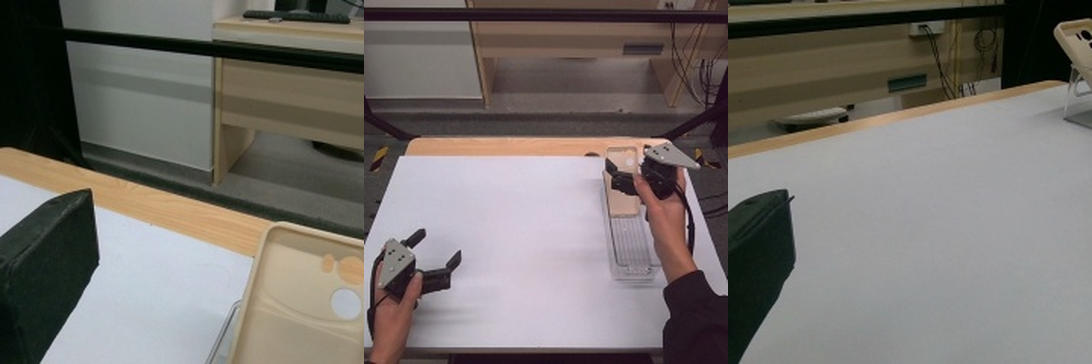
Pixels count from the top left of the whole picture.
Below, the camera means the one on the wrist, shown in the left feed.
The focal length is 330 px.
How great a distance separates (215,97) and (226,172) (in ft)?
1.412

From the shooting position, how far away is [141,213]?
462mm

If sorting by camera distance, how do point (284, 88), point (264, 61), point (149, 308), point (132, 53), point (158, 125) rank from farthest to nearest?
point (158, 125) → point (132, 53) → point (284, 88) → point (264, 61) → point (149, 308)

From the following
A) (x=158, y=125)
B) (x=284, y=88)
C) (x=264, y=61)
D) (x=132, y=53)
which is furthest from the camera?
(x=158, y=125)

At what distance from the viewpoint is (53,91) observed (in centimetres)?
146.9

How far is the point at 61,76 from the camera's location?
1.426 m

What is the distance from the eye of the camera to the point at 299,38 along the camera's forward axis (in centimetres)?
109.6

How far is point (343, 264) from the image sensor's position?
0.673 ft

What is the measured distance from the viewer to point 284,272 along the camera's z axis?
0.213m

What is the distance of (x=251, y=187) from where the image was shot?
1.600 metres

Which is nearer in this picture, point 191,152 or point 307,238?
point 307,238

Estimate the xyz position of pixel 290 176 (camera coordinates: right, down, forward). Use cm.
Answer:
(57.0, -2.8, 167.9)

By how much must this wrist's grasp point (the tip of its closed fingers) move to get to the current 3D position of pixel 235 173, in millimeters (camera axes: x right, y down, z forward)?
(267, -50, 1607)

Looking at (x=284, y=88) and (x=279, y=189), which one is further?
(x=279, y=189)

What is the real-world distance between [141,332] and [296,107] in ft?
3.884

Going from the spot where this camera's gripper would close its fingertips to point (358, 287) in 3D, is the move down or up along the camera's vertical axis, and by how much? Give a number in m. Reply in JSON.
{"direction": "down", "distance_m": 0.060}

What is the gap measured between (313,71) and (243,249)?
1012mm

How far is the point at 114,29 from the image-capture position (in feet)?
4.798

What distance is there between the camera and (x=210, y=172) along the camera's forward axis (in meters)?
1.607

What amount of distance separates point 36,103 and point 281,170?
3.975 ft

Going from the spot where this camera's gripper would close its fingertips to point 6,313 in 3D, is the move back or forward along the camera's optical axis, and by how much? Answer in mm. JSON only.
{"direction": "back", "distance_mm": 49}

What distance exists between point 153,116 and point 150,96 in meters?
0.096

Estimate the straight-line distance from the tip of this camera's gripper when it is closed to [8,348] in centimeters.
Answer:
7.4

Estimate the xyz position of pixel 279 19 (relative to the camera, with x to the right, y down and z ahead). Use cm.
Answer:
(39.3, -65.2, 127.8)

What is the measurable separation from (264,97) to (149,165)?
0.721 m

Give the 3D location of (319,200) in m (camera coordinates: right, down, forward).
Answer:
(0.645, 0.089, 1.487)

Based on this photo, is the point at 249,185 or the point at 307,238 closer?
the point at 307,238
